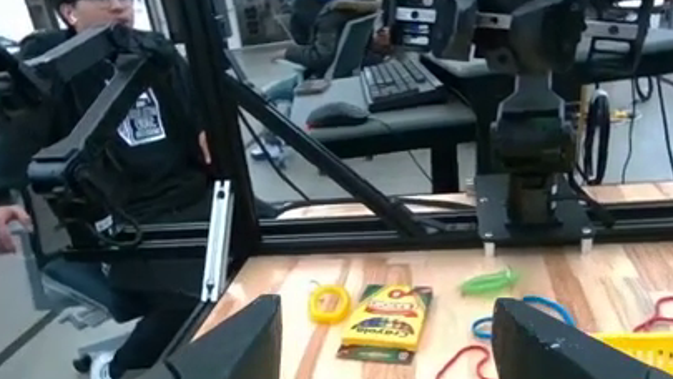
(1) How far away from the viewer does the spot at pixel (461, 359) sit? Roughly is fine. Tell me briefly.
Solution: Depth: 18 inches.
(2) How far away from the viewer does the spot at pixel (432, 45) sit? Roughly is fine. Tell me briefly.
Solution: Depth: 16 inches.
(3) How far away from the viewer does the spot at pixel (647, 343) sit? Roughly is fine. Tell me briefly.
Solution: Depth: 15 inches.
